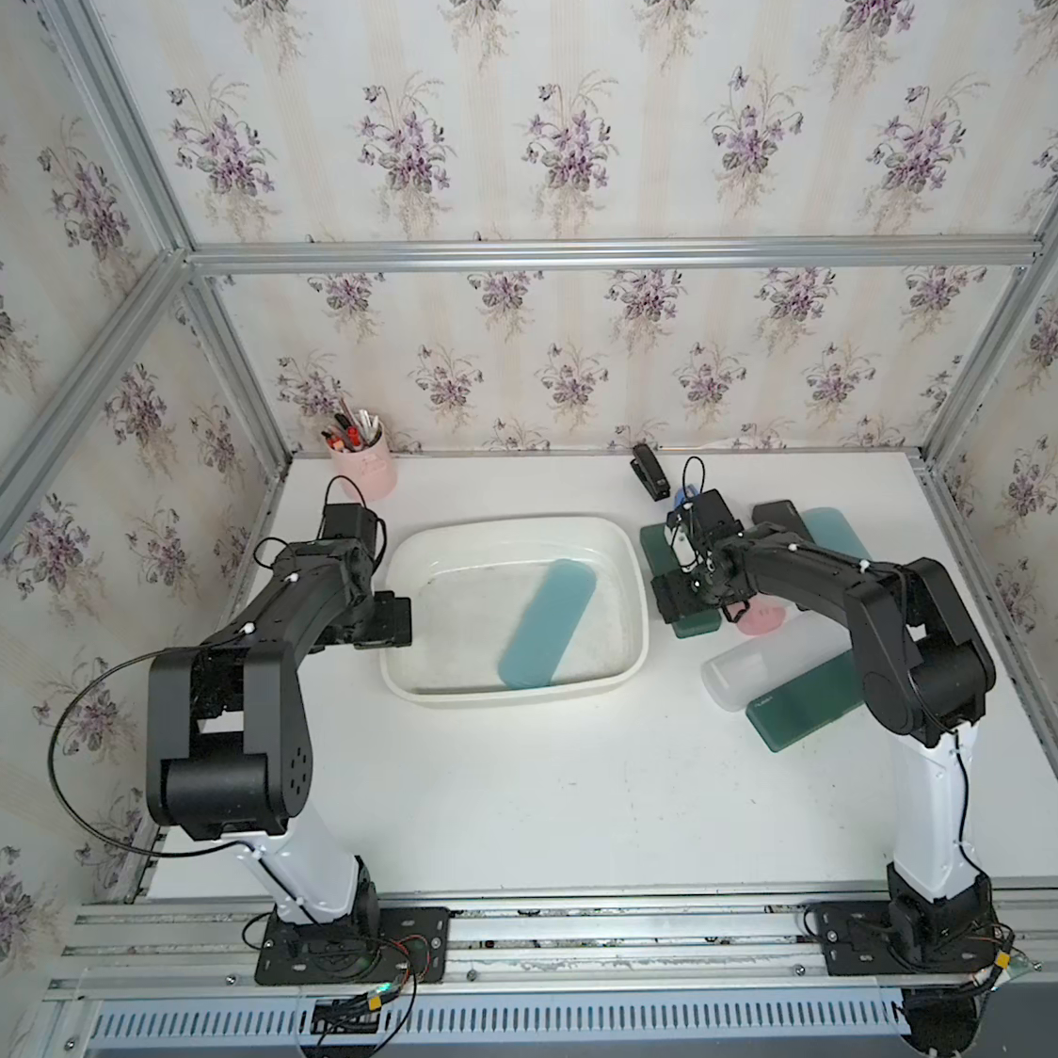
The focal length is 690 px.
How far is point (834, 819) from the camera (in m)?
0.846
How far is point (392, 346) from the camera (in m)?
1.111
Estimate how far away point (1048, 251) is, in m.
0.958
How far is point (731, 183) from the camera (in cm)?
92.5
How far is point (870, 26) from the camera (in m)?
0.797
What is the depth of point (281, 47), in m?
0.790
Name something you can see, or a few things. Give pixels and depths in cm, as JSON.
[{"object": "white plastic storage box", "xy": [472, 579], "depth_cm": 106.0}, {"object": "pink pen holder cup", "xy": [374, 466], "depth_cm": 109.9}, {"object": "black stapler", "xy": [649, 471], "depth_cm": 116.3}, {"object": "pens in cup", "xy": [344, 438], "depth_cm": 107.3}, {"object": "clear pencil case front", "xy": [735, 677], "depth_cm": 94.3}, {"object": "dark green pencil case front", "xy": [785, 715], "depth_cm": 90.9}]
